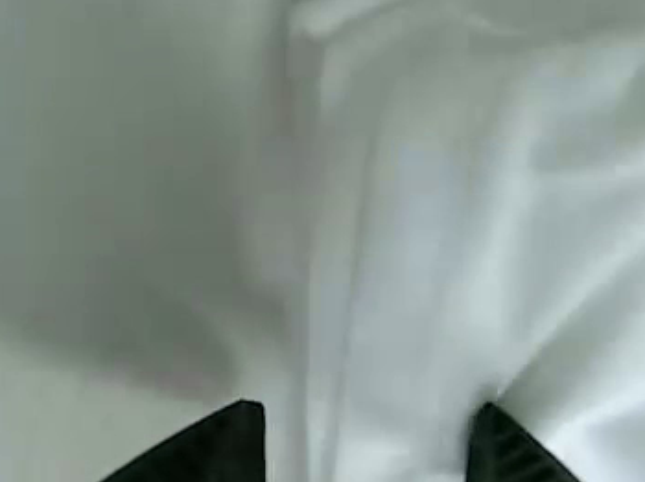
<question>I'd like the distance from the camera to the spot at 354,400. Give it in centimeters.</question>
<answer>12.2 cm</answer>
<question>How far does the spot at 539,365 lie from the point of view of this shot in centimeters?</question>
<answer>11.8 cm</answer>
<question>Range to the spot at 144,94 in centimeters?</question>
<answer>10.2 cm</answer>
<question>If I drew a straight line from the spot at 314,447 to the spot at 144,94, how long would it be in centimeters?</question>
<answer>5.8 cm</answer>
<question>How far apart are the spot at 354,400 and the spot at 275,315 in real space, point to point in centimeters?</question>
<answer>1.8 cm</answer>
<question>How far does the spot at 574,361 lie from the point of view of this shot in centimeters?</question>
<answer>11.7 cm</answer>
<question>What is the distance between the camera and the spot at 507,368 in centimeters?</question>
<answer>11.9 cm</answer>
